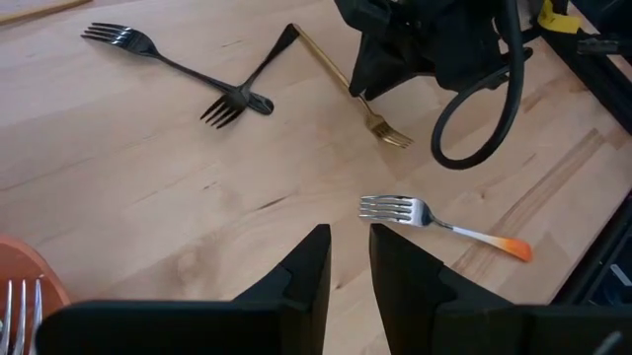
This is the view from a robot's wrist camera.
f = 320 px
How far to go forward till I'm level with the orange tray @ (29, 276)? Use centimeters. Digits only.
6.1
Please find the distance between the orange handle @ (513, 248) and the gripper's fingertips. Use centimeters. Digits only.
29.0
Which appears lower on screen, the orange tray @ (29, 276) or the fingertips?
the orange tray @ (29, 276)
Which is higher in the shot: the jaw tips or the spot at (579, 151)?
the spot at (579, 151)
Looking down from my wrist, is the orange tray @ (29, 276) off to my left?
yes
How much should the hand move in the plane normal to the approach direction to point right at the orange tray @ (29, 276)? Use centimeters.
left 18.4; down 6.3
